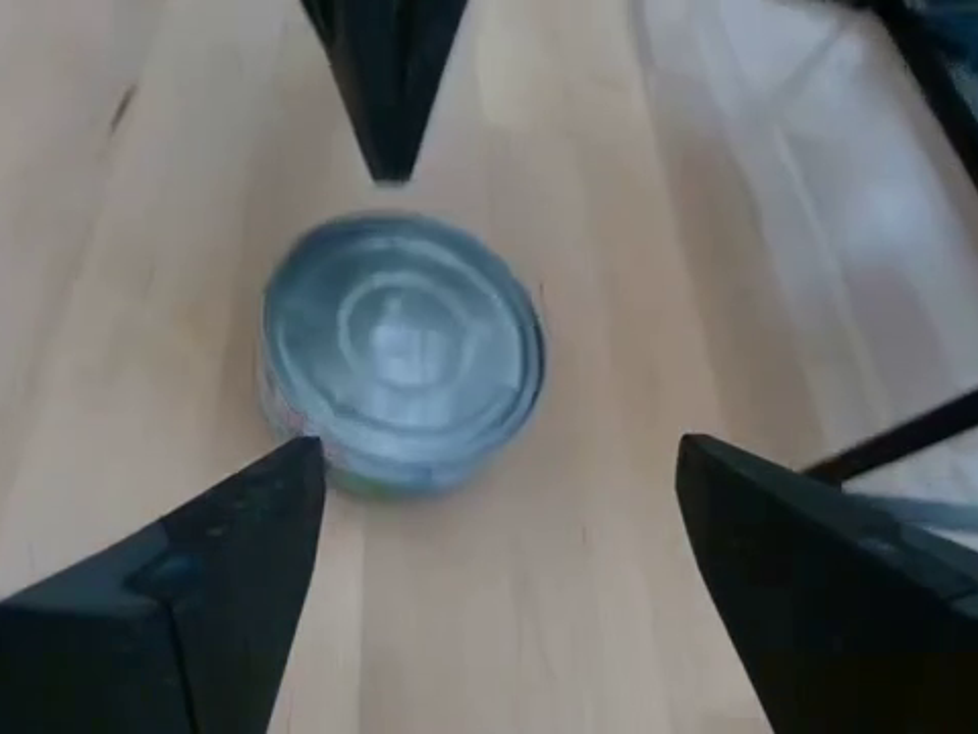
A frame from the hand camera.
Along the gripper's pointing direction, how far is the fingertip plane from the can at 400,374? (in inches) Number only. 3.4
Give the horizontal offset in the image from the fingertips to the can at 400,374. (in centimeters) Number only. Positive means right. -2.1
